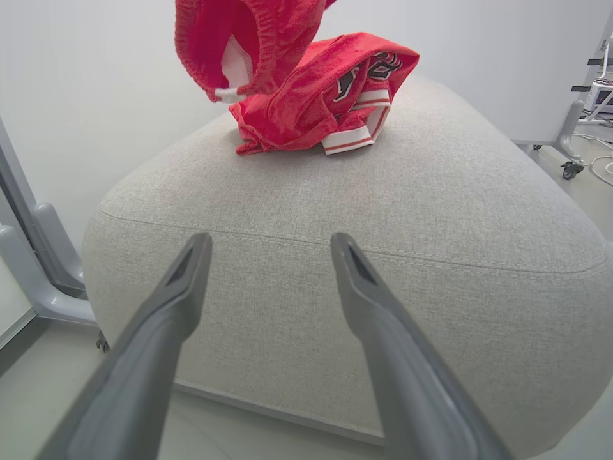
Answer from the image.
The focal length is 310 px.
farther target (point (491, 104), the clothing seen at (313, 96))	Point (491, 104).
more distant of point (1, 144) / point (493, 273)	Point (1, 144).
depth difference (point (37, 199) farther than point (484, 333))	26.4 cm.
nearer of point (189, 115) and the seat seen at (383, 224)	The seat seen at (383, 224).
